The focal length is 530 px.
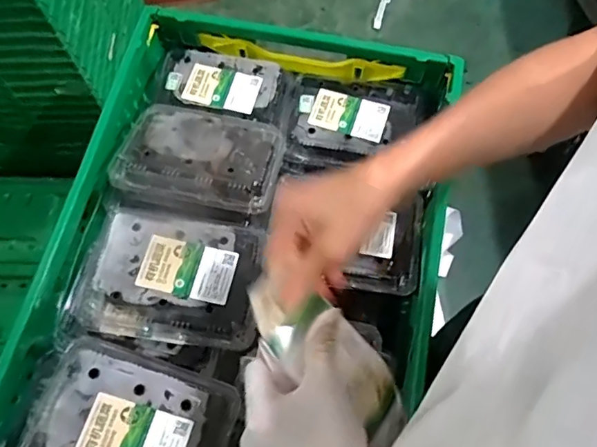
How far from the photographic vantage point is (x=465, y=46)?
1.595m

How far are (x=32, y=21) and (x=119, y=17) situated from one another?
12.38 inches

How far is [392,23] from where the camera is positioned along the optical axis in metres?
1.584

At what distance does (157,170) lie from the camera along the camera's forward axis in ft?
1.772

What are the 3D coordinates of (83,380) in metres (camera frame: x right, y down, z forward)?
(-0.189, 0.138, 0.466)

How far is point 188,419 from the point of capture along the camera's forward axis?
0.459 m

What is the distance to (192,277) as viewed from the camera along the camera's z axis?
50.9cm

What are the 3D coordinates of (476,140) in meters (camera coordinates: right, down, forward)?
(0.125, -0.058, 0.372)

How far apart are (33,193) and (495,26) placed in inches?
52.96

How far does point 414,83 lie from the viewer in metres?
0.656

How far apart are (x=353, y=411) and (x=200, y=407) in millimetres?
173

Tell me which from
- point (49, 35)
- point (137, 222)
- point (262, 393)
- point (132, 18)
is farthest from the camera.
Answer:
point (132, 18)

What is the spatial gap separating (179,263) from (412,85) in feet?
1.191

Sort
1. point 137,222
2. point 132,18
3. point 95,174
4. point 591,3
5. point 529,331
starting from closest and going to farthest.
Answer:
point 529,331
point 137,222
point 95,174
point 132,18
point 591,3

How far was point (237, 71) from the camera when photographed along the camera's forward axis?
0.650 meters

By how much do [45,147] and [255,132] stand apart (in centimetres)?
63.8

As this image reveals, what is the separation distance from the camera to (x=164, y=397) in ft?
1.524

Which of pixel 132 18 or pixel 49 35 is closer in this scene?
pixel 49 35

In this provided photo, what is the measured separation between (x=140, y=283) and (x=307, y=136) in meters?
0.254

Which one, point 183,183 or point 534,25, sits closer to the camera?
point 183,183

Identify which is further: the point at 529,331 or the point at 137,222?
the point at 137,222

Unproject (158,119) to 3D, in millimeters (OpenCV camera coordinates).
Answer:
(-154, -115, 585)

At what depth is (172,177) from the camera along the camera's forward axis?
0.539m
